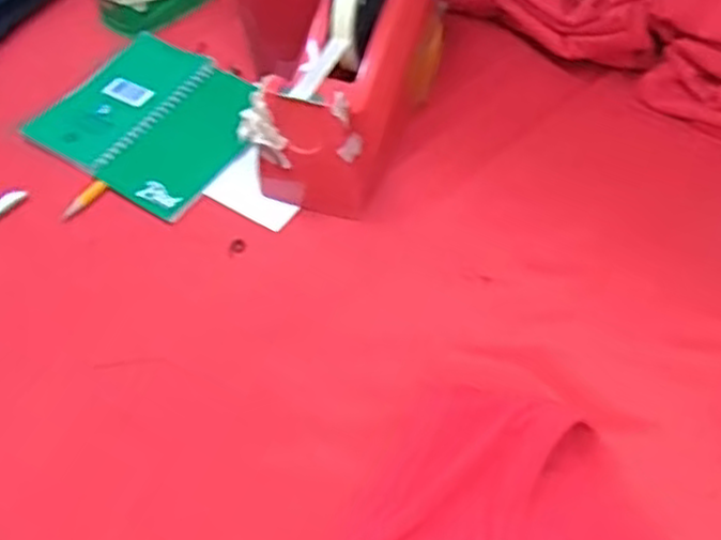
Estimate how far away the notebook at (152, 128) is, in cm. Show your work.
Edges: (21, 132), (254, 86)
Actual span: about 18.0 cm
Span in pixels = sqrt((254 - 21)^2 + (132 - 86)^2) = 237 px
Focal length: about 790 px
Distance = focal length * actual span / span in pixels = 790 * 18.0 / 237 = 60.0 cm
